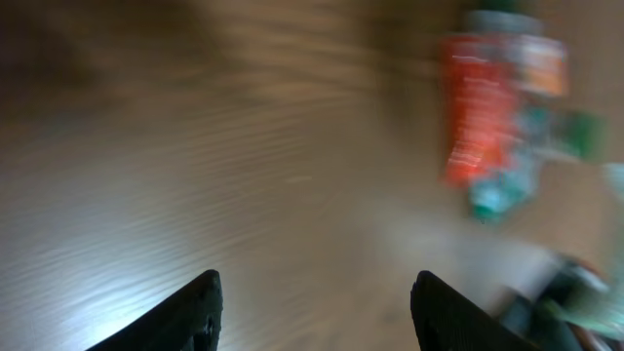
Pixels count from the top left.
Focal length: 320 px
Operator: The spot at pixel (226, 113) is how far from the camera? A rough figure will do.
Robot: 7 in
Operator: How distant is the spot at pixel (312, 231) from the spot at pixel (226, 113)? A rough figure will do.
Robot: 4 in
Operator: Please report how much more distance separates the camera from the spot at pixel (513, 32) than from the spot at pixel (325, 305). A rough figure will do.
Robot: 4 in
